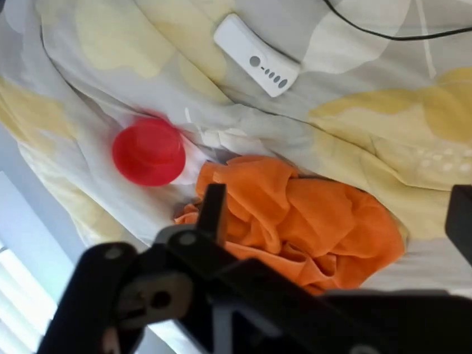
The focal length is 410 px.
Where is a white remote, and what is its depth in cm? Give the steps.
Pixel: (270, 67)
Edges: (218, 27), (291, 85)
Size in pixels = sqrt((291 - 218)^2 + (85 - 27)^2) = 93 px
True size ≈ 13.0 cm
Depth = focal length * true size / size in pixels = 410 * 13.0 / 93 = 57.3 cm
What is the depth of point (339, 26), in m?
0.534
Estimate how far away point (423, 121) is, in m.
0.578
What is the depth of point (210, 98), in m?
0.600
